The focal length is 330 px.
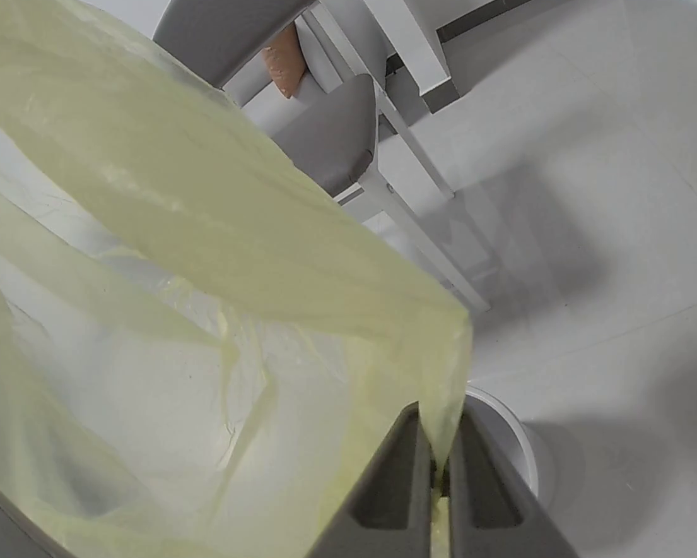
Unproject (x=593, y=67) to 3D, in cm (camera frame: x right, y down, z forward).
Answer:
(75.5, -67.4, 70.9)

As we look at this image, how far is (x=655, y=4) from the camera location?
1.994 ft

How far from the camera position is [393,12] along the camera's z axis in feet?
2.896

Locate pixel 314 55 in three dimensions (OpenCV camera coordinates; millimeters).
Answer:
(-155, -763, 1001)

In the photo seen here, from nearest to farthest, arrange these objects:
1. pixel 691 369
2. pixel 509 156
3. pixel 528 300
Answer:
1. pixel 691 369
2. pixel 528 300
3. pixel 509 156

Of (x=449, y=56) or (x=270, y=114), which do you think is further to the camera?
(x=449, y=56)

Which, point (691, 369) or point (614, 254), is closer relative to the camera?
point (691, 369)

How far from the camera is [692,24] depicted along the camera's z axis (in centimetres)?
47.2

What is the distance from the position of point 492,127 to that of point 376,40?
1.006m

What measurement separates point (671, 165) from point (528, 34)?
40.53 inches

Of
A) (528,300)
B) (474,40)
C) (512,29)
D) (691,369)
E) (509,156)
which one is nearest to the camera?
(691,369)

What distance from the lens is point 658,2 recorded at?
23.71 inches

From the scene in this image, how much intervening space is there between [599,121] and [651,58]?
1.149 feet

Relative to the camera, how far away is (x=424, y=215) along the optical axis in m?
0.909

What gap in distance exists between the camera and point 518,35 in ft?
3.543

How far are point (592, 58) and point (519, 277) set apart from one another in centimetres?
85.5

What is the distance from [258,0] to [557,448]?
3.070 ft

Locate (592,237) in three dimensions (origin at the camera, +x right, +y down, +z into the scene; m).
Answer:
(0.484, -0.074, 0.532)

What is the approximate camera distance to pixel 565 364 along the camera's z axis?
1.573 ft

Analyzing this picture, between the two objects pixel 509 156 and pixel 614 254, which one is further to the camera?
pixel 509 156

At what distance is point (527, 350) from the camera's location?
0.541 m

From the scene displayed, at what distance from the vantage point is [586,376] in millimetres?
445

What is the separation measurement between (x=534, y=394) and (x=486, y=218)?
439 mm
